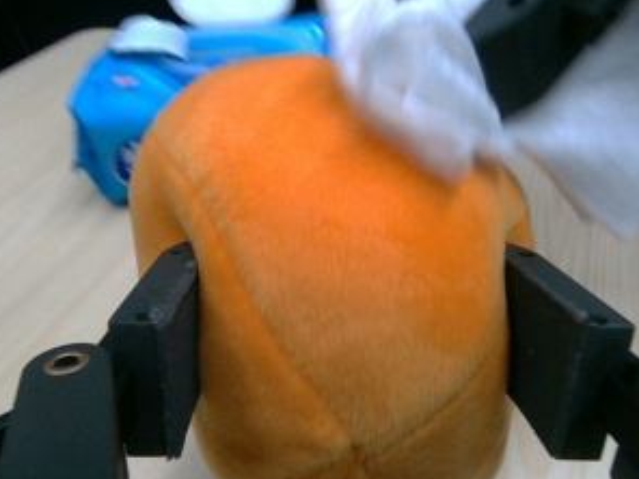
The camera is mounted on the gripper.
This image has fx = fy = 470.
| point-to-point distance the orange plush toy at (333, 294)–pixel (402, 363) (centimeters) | 1.4 |
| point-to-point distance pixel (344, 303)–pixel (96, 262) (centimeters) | 22.6 |
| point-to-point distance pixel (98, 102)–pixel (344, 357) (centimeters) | 24.3 |
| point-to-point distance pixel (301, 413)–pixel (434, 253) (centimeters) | 3.1 |
